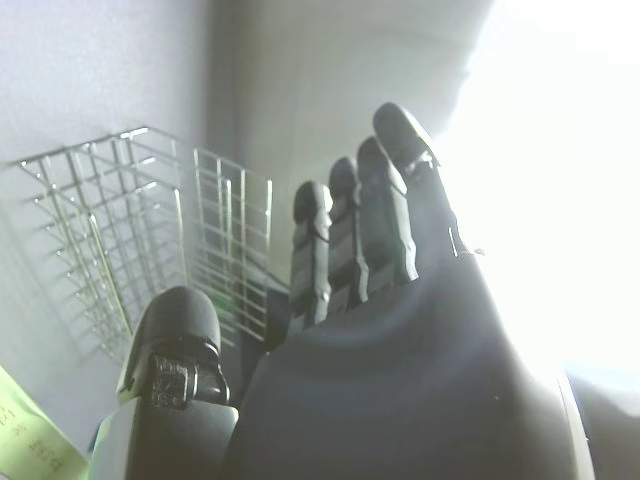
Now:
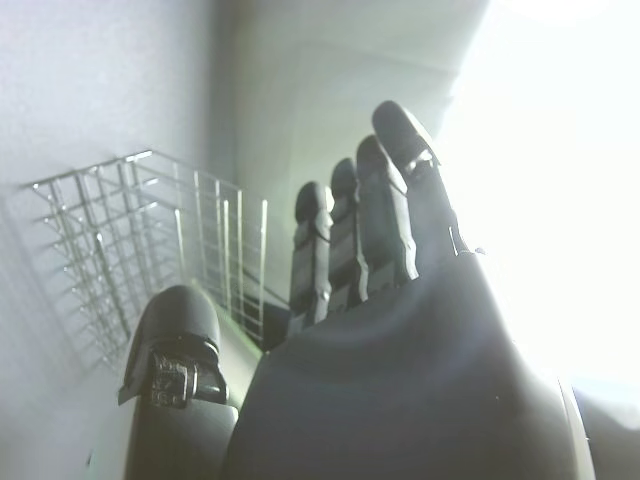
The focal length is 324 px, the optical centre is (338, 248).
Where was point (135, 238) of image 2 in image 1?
[132, 220]
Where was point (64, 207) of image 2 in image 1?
[55, 187]
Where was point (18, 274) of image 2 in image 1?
[8, 258]
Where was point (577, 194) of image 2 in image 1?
[594, 178]
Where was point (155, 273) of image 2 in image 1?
[154, 257]
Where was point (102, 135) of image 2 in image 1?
[94, 109]
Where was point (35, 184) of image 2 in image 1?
[23, 162]
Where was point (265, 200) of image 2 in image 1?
[270, 180]
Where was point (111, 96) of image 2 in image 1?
[103, 66]
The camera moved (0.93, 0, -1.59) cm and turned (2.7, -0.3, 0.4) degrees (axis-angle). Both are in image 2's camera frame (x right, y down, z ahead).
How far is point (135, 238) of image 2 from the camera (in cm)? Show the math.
Same point in image 1: (132, 220)
Lens distortion: small
Without the rotation = (132, 220) rotated by (-2.7, 0.3, -0.4) degrees = (135, 237)
Disparity in y = 237 - 238 = -1 px, too small to triangulate
Depth ≈ 36.8 cm
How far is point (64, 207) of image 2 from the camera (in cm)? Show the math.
Same point in image 1: (55, 187)
Lens distortion: small
Without the rotation = (55, 187) rotated by (-2.7, 0.3, -0.4) degrees = (60, 205)
Disparity in x = 60 - 64 = -4 px, too small to triangulate
Depth ≈ 28.6 cm
